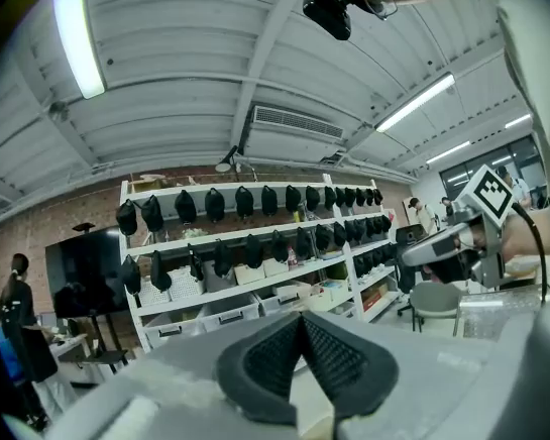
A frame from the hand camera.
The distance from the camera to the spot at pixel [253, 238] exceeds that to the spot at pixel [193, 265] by 20 cm.
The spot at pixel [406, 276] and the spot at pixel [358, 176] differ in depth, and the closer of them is the spot at pixel [406, 276].
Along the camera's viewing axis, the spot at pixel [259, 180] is 212 cm out.
